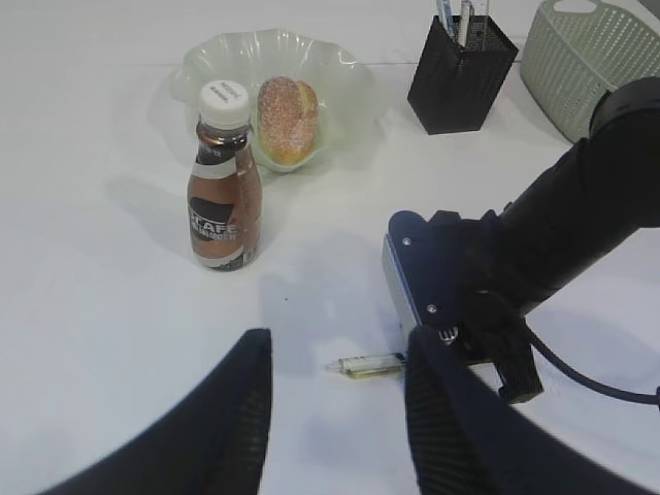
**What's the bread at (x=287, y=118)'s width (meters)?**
0.061 meters

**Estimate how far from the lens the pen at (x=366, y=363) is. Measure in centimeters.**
40.1 centimeters

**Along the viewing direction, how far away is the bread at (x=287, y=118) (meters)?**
0.493 meters

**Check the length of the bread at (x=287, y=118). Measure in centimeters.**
8.9 centimeters

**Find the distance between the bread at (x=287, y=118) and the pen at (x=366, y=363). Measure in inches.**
9.6 inches

